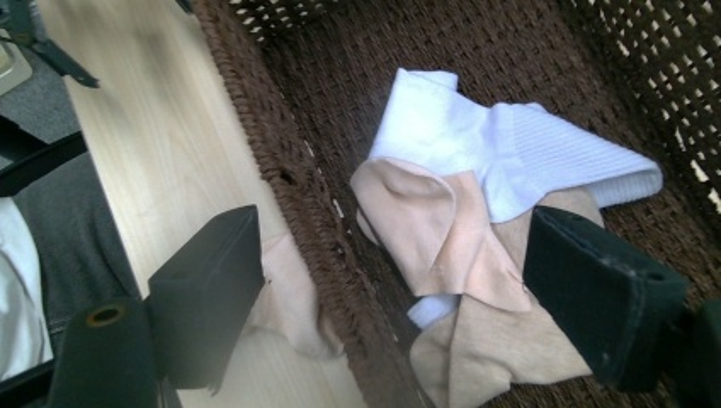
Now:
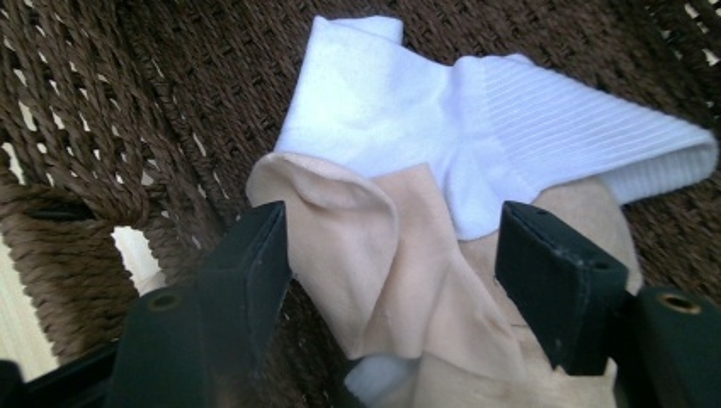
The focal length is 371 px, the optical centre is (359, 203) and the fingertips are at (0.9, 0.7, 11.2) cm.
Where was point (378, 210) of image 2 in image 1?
[443, 197]
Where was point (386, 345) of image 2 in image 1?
[439, 288]
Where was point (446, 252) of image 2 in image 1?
[482, 228]
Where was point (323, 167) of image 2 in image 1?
[411, 167]
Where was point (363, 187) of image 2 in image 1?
[437, 181]
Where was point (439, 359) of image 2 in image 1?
[474, 298]
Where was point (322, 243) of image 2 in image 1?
[400, 218]
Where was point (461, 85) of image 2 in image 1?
[496, 122]
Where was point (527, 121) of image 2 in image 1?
[540, 148]
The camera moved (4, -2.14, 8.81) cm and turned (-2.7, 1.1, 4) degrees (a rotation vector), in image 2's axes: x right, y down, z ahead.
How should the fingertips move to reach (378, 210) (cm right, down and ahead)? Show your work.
In image 1: (443, 197)
Lens distortion: small
Without the rotation = (443, 197) rotated by (2.7, -1.1, -4) degrees = (434, 174)
Shift in x = 434 - 378 = 56 px
Pixels from centre = 434 - 359 = 75 px
Depth = (focal length * move right - pixels from centre * move ahead) / shift = (371 * 4 - 75 * 8.81) / 56 = (1484 - 660.75) / 56 = 823.25 / 56 = 14.7 cm
Right of the camera = (x - centre x) * depth / focal length = (378 - 359) * 14.7 / 371 = 0.8 cm
Down from the camera = (y - centre y) * depth / focal length = (210 - 203) * 14.7 / 371 = 0.3 cm
From the fingertips = (right, down, depth) - fingertips = (0.8, 0.3, 14.7) - (0.9, 0.7, 11.2) = (-0.1, -0.4, 3.5) cm
Between the fingers? no
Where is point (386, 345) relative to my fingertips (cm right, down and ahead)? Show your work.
In image 1: (439, 288)
Lens distortion: small
Without the rotation = (439, 288) rotated by (2.7, -1.1, -4) degrees = (436, 264)
Shift in y = 264 - 345 = -81 px
Pixels from centre = 264 - 203 = 61 px
Depth = (focal length * move down - pixels from centre * move ahead) / shift = (371 * (-2.14) - 61 * 8.81) / (-81) = (-793.94 - 537.41) / (-81) = -1331.35 / (-81) = 16.4 cm
Right of the camera = (x - centre x) * depth / focal length = (386 - 359) * 16.4 / 371 = 1.2 cm
Down from the camera = (y - centre y) * depth / focal length = (345 - 203) * 16.4 / 371 = 6.3 cm
From the fingertips = (right, down, depth) - fingertips = (1.2, 6.3, 16.4) - (0.9, 0.7, 11.2) = (0.3, 5.6, 5.2) cm
Between the fingers? no
